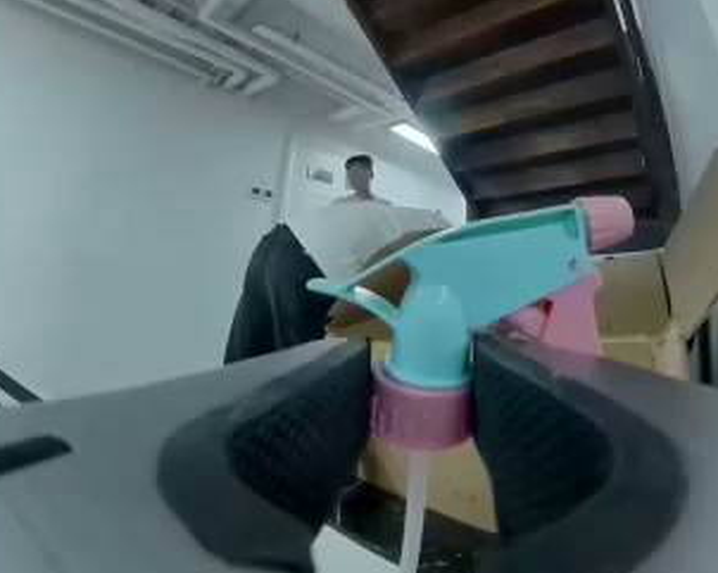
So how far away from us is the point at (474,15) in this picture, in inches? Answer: 52 inches from the camera.
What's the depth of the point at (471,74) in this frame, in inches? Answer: I'd estimate 62 inches.
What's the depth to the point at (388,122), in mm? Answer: Its depth is about 2828 millimetres.
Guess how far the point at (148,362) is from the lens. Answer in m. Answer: 2.26 metres or so.
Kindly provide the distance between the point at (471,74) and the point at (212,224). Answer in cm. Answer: ~196 centimetres
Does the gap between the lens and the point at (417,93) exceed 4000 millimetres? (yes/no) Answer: No.
